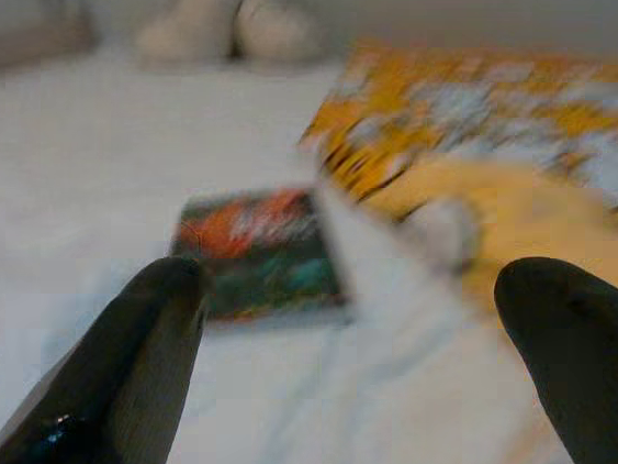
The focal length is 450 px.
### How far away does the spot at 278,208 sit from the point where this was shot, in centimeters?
46.1

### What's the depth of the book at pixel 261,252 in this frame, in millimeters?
388

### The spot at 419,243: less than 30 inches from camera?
yes

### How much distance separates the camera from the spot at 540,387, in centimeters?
8.9

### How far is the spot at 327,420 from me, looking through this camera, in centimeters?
25.5

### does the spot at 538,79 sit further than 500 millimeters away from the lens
yes

